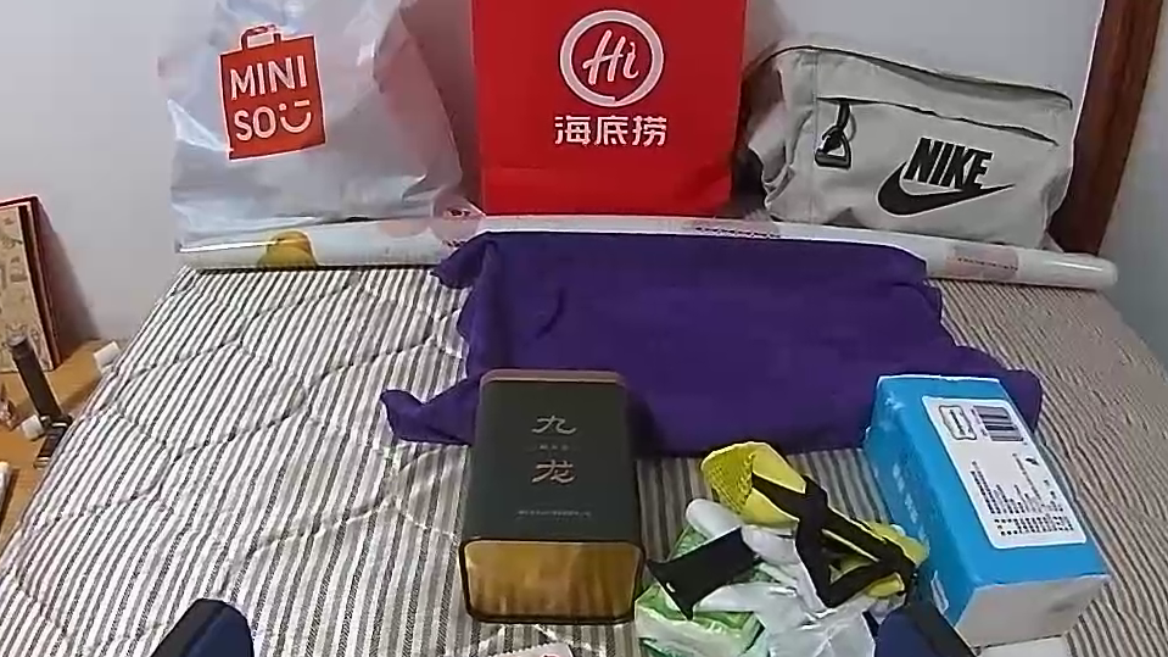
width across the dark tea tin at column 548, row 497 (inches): 3
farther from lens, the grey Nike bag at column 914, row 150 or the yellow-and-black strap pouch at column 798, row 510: grey Nike bag
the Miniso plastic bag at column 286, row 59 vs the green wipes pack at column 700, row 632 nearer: green wipes pack
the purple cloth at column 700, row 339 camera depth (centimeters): 53
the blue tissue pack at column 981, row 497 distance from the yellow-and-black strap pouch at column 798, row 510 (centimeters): 12
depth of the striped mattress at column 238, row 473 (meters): 0.42
